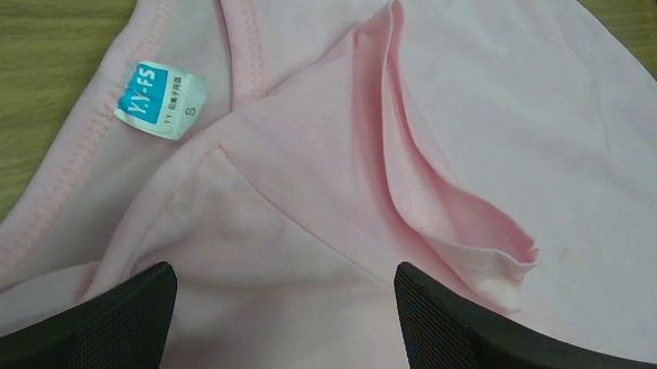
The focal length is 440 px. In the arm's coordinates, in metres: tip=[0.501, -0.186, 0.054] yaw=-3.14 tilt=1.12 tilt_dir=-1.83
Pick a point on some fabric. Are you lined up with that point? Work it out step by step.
Fabric: at (416, 102)
Where the gripper would land if it went straight down: (248, 276)
Offset right in the image ≈ 0.090 m
Offset up in the image ≈ 0.093 m
Image right, in the arm's axes = (cos(yaw), sin(yaw)) = (cos(-3.14), sin(-3.14)) = (-1.000, -0.002)
Image up, in the arm's axes = (-sin(yaw), cos(yaw)) = (0.002, -1.000)
Move = offset right * image right + offset up * image up = 0.090 * (-1.000, -0.002) + 0.093 * (0.002, -1.000) = (-0.090, -0.093) m
Goal = tip + move = (0.501, -0.186) + (-0.090, -0.093) = (0.411, -0.279) m
Distance to move = sqrt((-0.090)^2 + (-0.093)^2) = 0.129 m
Lined up (within 0.02 m)? 0.129 >= 0.02, so no
